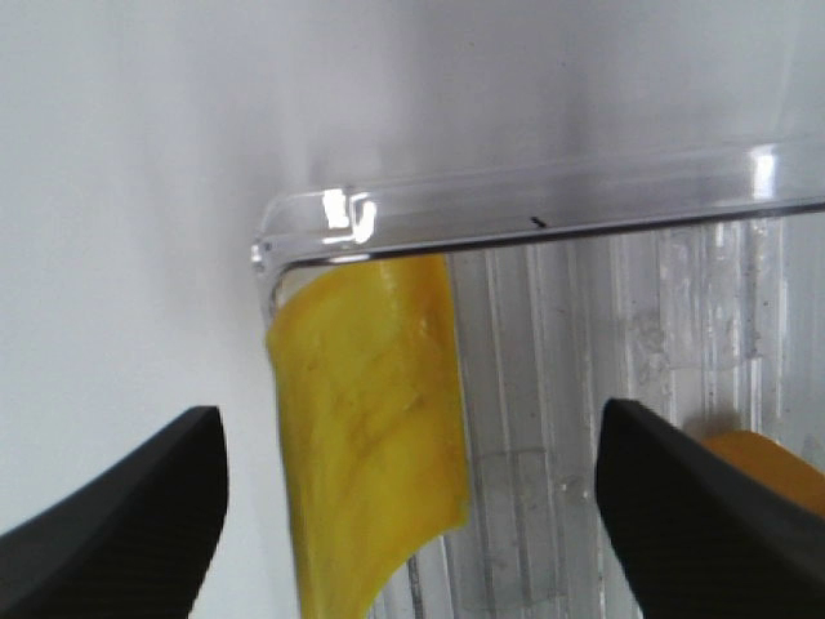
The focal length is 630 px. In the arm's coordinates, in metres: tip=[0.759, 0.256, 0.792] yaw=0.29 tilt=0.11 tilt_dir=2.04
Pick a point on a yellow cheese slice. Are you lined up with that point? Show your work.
Yellow cheese slice: at (362, 344)
Spot straight below the gripper: (410, 354)
Offset right in the picture ≈ -0.012 m
Offset up in the picture ≈ 0.006 m
Picture right, in the arm's axes = (cos(yaw), sin(yaw)) = (cos(0.29), sin(0.29)) = (0.958, 0.286)
Picture up, in the arm's axes = (-sin(yaw), cos(yaw)) = (-0.286, 0.958)
Move = offset right * picture right + offset up * picture up = -0.012 * (0.958, 0.286) + 0.006 * (-0.286, 0.958) = (-0.013, 0.002) m
Goal = tip + move = (0.759, 0.256) + (-0.013, 0.002) = (0.746, 0.258) m
Distance to move = sqrt((-0.013)^2 + 0.002^2) = 0.013 m
Lined up (within 0.02 m)? 0.013 < 0.02, so yes
